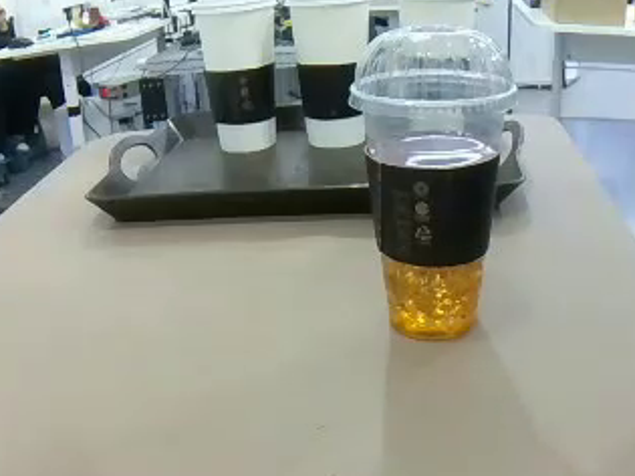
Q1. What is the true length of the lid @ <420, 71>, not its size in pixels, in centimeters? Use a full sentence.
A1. Measured along its longest side, the lid @ <420, 71> is about 8.0cm.

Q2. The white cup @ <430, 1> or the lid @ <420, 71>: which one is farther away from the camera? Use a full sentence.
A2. When the white cup @ <430, 1> and the lid @ <420, 71> are compared by camera distance, the farther is the white cup.

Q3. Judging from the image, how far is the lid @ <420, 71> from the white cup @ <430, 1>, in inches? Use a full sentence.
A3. The segment joining the lid @ <420, 71> and the white cup @ <430, 1> has a length of 10.9in.

